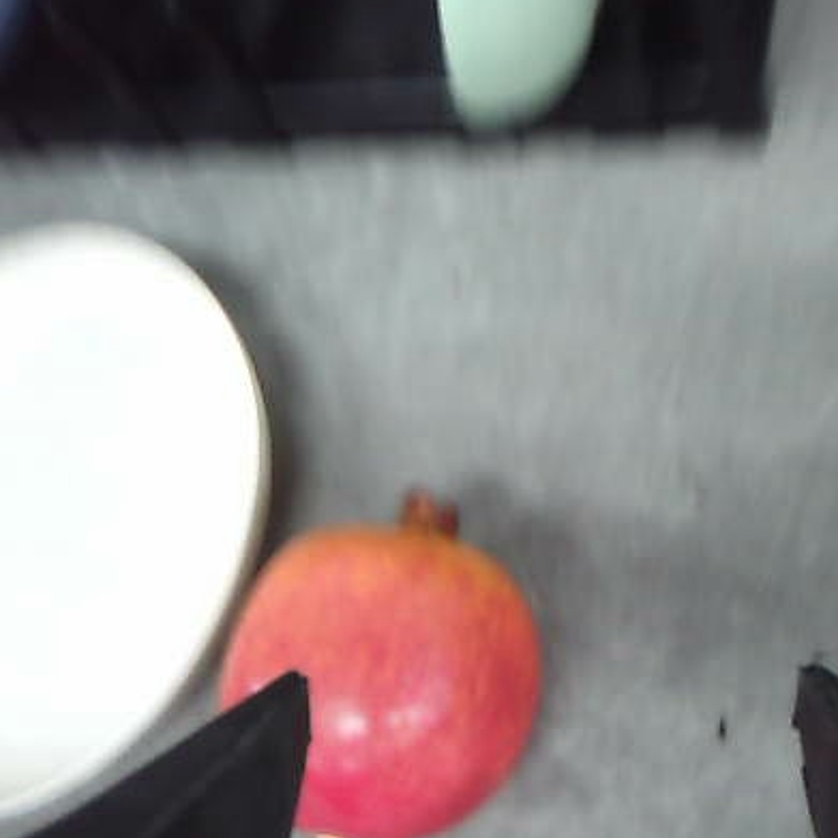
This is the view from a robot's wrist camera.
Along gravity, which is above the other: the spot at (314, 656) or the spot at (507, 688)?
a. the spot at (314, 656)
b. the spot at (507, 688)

a. the spot at (314, 656)

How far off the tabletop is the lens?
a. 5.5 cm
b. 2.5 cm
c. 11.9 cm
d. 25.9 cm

d. 25.9 cm

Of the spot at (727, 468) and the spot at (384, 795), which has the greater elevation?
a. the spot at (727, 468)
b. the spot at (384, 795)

b. the spot at (384, 795)

